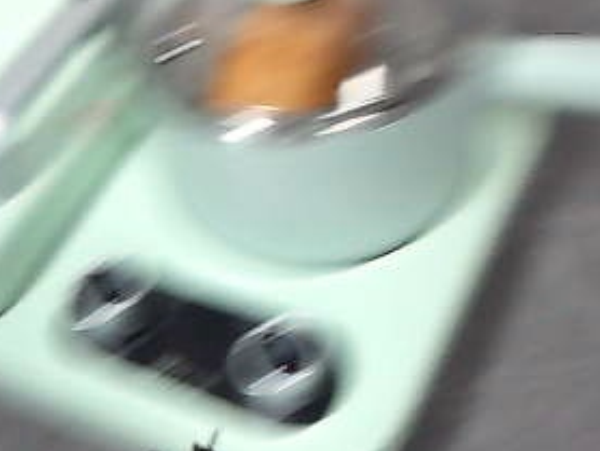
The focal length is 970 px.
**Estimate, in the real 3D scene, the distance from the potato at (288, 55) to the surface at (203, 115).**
5.1 cm.

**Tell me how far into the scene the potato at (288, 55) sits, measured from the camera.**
40.8 cm.

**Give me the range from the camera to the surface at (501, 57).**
41.6 cm.

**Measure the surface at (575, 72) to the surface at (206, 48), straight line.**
15.0 cm.

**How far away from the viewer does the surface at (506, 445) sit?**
43.4 cm.

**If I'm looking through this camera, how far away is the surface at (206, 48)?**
42.0 cm.

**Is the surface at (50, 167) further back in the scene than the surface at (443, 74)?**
Yes.

